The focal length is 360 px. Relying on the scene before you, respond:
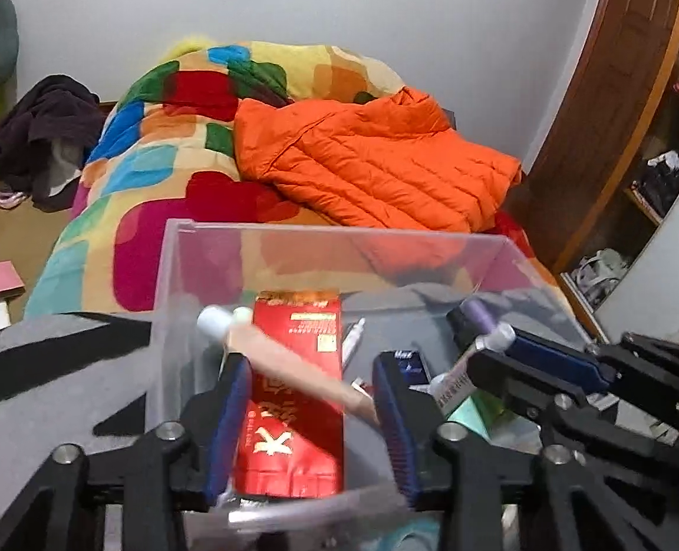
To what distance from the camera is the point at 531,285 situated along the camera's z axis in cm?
25.1

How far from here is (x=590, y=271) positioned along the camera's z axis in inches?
52.77

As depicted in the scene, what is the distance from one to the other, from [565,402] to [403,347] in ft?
0.533

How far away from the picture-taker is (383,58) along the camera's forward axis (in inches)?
61.01

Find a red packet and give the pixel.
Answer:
(295, 396)

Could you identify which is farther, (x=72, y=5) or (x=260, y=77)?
(x=72, y=5)

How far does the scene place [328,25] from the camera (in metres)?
1.360

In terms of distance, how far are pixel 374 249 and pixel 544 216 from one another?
234.0 centimetres

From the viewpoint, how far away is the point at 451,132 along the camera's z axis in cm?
68.5

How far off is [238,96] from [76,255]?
18.97 inches

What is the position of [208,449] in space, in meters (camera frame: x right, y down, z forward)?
(-0.029, 0.040, 0.071)

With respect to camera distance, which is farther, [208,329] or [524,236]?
[524,236]

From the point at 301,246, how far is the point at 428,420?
0.156m

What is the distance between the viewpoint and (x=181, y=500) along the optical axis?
0.060 m

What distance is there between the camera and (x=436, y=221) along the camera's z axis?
1.631 feet

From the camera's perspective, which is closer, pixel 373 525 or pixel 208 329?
pixel 373 525

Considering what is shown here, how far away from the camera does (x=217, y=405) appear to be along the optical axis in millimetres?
87

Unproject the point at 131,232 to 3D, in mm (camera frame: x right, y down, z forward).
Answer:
(-240, -50, 368)
